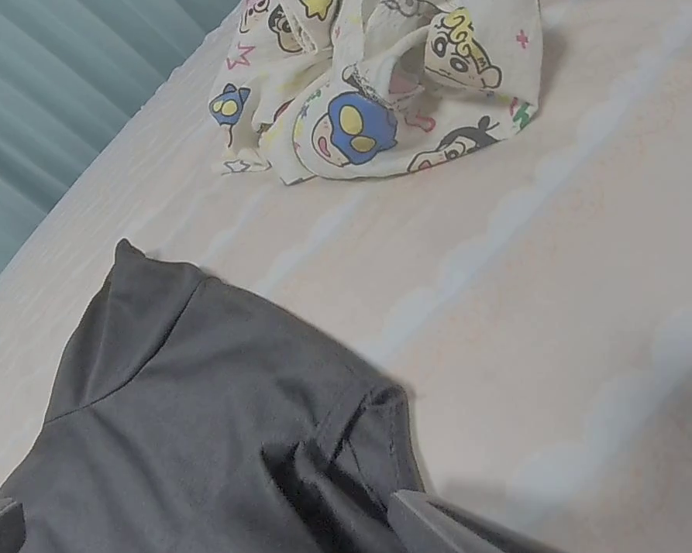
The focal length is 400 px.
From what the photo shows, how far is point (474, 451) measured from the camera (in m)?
0.122

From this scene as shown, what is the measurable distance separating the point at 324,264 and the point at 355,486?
0.352 feet

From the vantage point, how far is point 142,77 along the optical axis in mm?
1253

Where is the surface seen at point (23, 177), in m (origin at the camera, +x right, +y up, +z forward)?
(-1.173, 0.409, 1.163)

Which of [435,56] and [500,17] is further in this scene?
[435,56]

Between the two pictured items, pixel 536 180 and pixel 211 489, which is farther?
pixel 536 180

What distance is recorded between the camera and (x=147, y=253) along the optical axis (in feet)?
1.094

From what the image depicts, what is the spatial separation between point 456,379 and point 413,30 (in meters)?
0.172

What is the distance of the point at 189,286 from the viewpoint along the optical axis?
0.230 m

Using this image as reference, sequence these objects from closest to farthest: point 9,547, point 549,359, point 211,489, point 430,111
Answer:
point 9,547 → point 549,359 → point 211,489 → point 430,111

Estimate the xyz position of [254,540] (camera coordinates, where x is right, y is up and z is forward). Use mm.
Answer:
(-25, -88, 117)

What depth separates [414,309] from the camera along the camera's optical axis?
0.164 metres

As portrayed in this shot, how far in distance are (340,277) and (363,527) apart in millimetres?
110

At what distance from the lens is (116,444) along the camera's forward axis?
0.625ft

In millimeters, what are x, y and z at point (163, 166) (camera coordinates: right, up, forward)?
(-219, 142, 459)

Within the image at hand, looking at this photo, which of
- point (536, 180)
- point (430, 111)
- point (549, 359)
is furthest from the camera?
point (430, 111)

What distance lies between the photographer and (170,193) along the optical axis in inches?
15.16

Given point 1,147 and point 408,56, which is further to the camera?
point 1,147

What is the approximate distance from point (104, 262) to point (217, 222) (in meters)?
0.203

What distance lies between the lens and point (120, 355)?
0.781 feet

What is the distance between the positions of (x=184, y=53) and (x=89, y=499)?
1.536m

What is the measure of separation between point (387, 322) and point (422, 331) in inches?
0.62

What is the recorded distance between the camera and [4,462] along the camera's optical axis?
25.5cm
